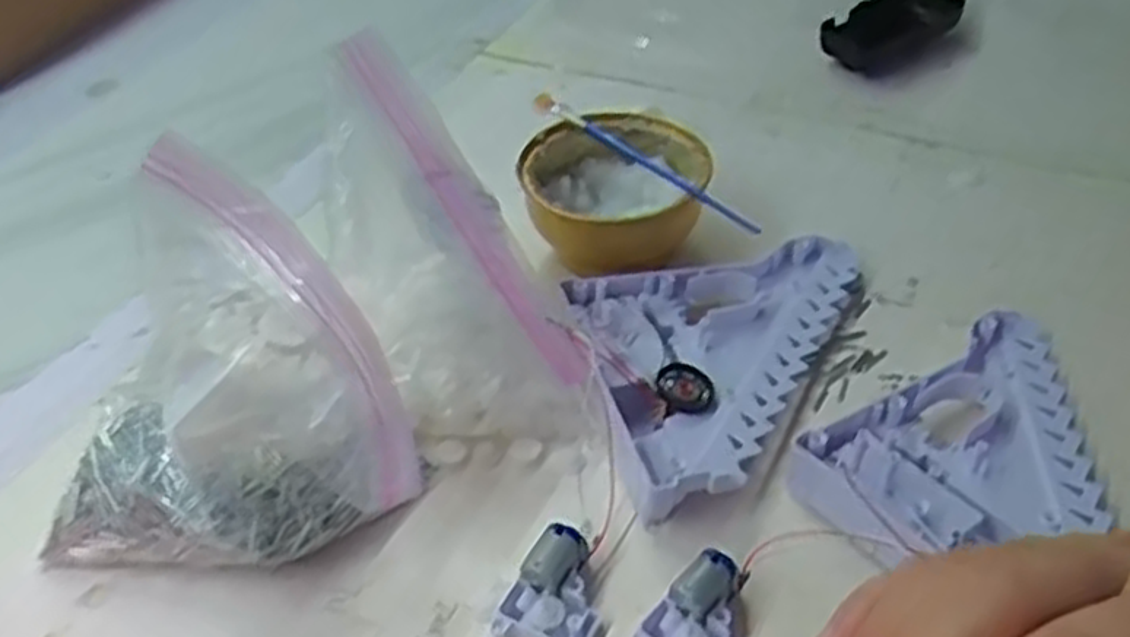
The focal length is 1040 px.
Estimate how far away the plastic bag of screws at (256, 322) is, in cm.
40.6
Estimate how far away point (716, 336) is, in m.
0.47
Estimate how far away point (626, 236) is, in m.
0.54
